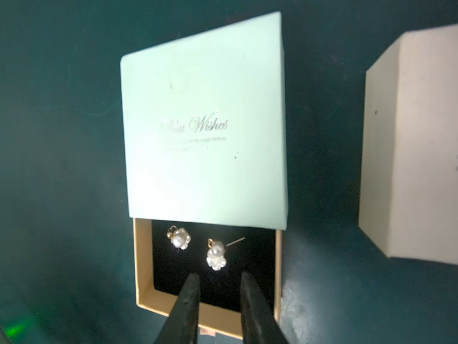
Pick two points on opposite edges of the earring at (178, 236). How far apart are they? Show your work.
Real span ≈ 1.7 cm
Edge pixels: (170, 227), (187, 246)
Span in the image = √((187 - 170)² + (246 - 227)²) = 25 px
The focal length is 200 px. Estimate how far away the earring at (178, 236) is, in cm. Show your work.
Distance from the camera = focal length · real span / span in the image = 200 · 1.7 / 25 = 13.6 cm
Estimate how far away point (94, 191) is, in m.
0.187
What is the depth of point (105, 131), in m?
0.178
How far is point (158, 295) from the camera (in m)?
0.136
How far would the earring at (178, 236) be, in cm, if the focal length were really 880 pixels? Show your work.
Distance from the camera = focal length · real span / span in the image = 880 · 1.7 / 25 = 59.8 cm
